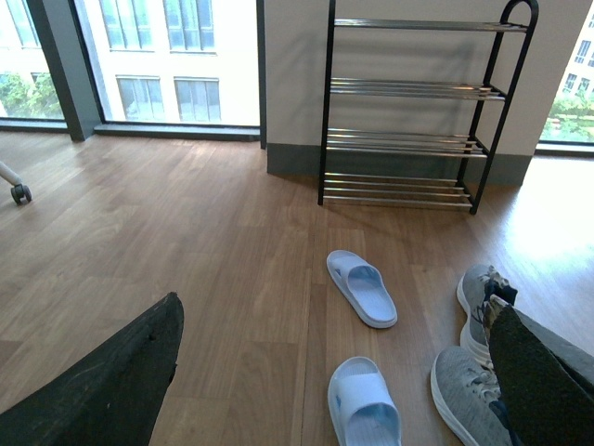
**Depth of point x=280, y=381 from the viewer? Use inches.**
25.7

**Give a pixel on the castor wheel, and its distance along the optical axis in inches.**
x=19, y=192, 48.3 in

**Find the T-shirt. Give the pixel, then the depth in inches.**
Not visible.

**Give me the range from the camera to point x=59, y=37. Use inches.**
61.0

